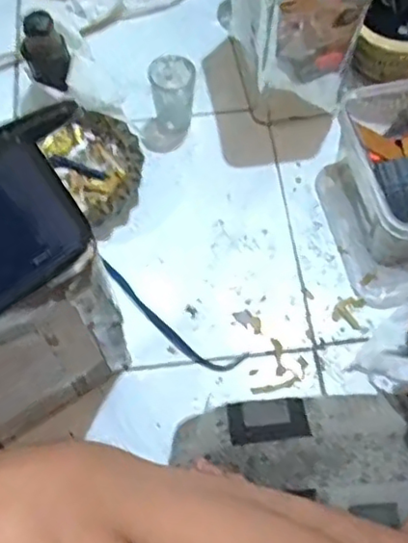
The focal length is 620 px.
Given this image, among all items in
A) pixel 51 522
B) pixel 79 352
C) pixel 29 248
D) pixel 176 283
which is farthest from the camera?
pixel 176 283

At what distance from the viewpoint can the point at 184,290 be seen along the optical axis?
2.084ft

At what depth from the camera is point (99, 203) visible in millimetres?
638

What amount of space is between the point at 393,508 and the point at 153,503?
25.6 cm

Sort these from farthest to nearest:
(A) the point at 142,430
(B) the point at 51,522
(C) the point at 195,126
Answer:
(C) the point at 195,126 > (A) the point at 142,430 > (B) the point at 51,522

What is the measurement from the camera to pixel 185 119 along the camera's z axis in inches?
28.21

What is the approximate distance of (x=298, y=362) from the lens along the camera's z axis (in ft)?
1.973

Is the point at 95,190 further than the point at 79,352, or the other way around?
the point at 95,190

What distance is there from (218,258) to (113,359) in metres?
0.157

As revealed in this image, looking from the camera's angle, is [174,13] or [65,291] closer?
[65,291]

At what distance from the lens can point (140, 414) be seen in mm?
581

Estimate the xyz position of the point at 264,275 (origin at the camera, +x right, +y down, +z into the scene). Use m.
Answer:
(0.063, 0.004, 0.644)

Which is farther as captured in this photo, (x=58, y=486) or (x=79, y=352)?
(x=79, y=352)

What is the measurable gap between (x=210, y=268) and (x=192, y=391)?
0.128 meters

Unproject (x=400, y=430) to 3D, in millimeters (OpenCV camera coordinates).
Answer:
(166, 134, 539)

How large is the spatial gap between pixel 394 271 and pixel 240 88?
291 millimetres

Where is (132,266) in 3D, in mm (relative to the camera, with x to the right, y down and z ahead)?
(-74, -6, 644)

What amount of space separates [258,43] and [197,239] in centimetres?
21.3

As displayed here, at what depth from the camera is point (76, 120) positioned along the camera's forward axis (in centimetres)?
68.4

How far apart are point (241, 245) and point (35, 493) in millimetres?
380

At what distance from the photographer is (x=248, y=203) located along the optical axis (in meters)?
0.674

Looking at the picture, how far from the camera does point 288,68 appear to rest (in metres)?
0.683

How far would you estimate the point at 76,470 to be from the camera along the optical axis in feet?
1.146
